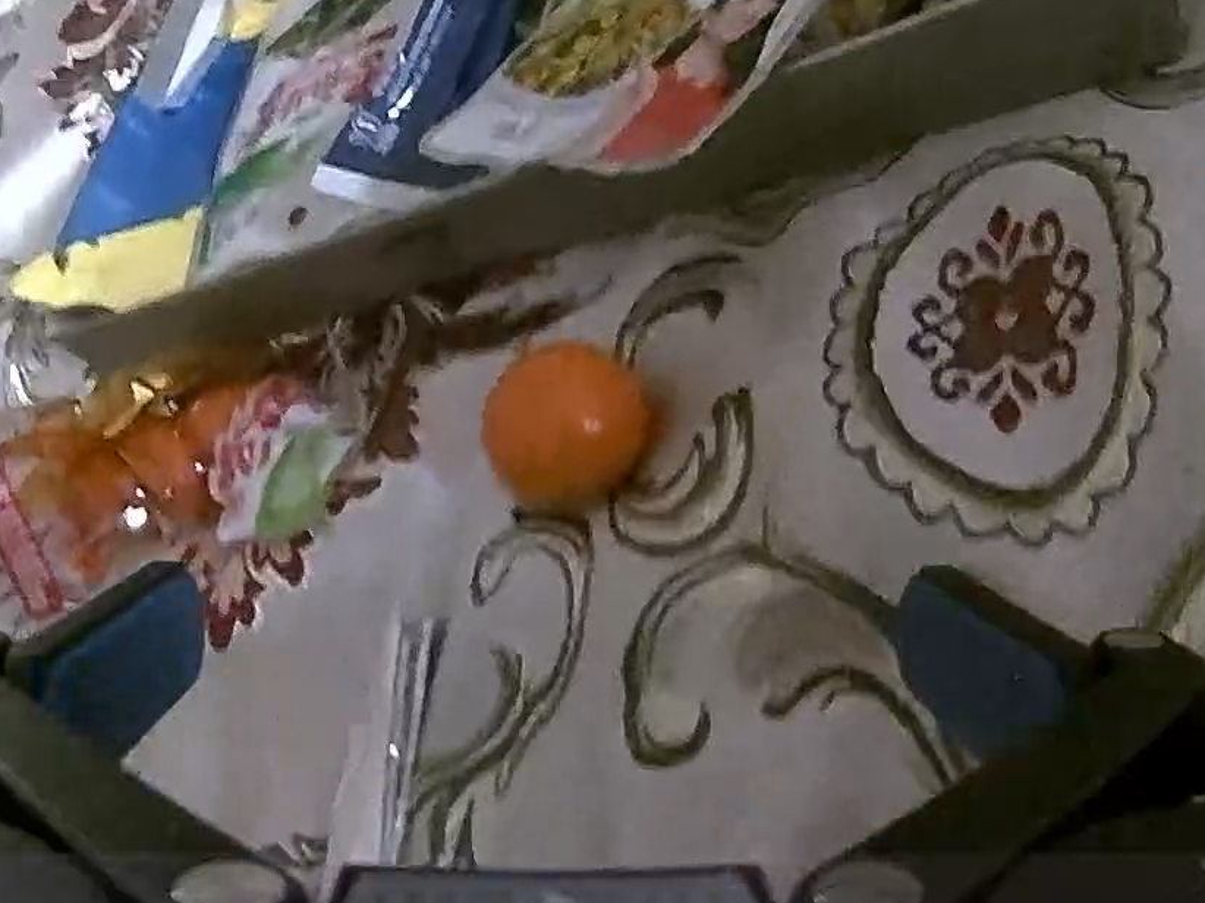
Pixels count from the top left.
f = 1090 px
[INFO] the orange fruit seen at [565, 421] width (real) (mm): 35
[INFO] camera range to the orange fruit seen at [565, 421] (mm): 217
